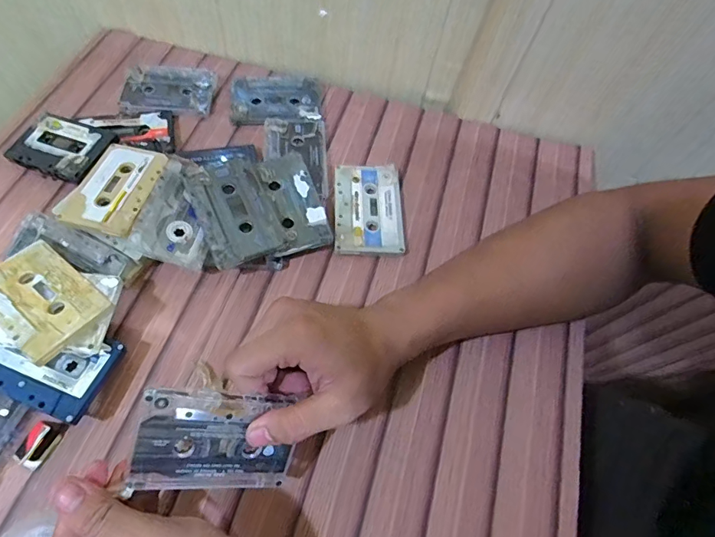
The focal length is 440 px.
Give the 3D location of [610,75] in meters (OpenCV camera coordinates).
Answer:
(0.233, -0.179, 0.428)

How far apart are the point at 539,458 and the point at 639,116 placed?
0.344m

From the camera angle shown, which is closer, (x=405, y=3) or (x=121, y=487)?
(x=121, y=487)

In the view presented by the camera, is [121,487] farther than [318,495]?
No

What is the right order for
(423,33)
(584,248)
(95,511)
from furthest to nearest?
(423,33), (584,248), (95,511)

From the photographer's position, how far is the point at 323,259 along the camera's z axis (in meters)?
0.397

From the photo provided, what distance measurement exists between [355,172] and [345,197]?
0.111 ft

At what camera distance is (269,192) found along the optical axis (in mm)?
396

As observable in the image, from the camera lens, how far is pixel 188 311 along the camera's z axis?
1.174 ft

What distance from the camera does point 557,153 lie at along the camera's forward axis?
0.471 meters

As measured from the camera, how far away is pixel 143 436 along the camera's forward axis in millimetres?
237

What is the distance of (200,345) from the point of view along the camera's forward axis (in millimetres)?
345

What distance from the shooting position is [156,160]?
0.390m

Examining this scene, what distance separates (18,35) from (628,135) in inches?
30.37

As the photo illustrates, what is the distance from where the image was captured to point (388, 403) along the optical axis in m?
0.343

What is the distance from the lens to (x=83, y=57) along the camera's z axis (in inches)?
19.20

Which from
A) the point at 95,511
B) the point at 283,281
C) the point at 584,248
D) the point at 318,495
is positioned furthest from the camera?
the point at 283,281

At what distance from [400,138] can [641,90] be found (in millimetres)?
225

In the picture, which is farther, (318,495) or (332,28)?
(332,28)

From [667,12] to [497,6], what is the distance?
0.130m

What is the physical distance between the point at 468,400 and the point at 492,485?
0.194 ft

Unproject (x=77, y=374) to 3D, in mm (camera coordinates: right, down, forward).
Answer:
(-207, 78, 305)

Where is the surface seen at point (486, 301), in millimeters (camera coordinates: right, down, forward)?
(90, 24, 320)
